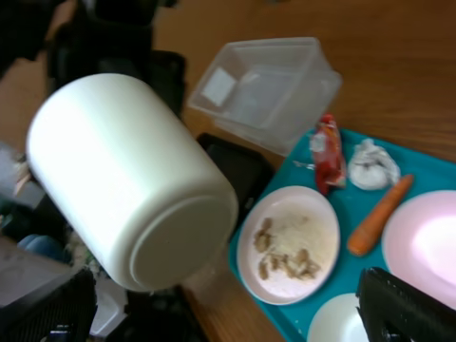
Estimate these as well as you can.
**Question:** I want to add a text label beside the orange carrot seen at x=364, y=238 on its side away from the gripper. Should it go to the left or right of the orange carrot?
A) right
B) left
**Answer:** A

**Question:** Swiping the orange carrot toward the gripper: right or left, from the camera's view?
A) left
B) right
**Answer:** A

